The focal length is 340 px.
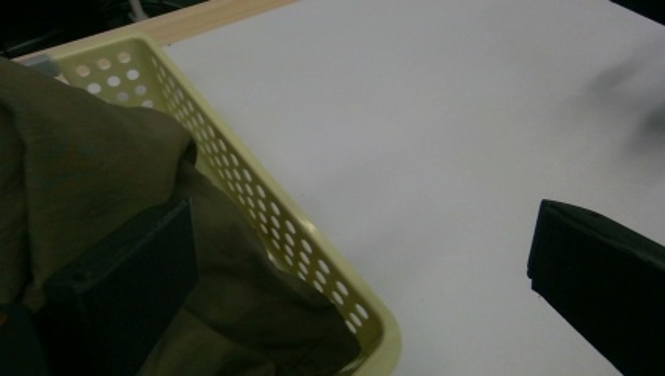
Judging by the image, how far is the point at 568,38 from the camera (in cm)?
46.8

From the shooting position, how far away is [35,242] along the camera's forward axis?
119 mm

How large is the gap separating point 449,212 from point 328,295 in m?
0.154

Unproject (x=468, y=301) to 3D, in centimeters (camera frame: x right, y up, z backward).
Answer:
(10.3, -8.6, -25.8)

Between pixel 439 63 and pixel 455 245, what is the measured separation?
0.246m

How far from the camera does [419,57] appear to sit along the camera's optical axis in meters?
0.423

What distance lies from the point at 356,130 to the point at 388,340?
23.2 cm

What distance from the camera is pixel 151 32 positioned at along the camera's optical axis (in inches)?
16.95

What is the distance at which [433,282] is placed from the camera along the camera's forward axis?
0.264 m

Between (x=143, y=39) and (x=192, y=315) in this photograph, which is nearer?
(x=192, y=315)

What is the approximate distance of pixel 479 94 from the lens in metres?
0.394

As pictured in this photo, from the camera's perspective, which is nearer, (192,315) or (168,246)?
(168,246)

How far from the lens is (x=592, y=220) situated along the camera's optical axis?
7.6 centimetres

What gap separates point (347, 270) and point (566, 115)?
0.363m

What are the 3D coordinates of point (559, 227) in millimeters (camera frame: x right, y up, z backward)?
(52, -9, -78)

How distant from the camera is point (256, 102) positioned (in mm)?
357

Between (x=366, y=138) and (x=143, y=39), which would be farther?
(x=366, y=138)

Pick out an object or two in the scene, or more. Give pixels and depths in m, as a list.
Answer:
- basket wall (259, 195): 0.212 m
- cloth (87, 148): 0.122 m
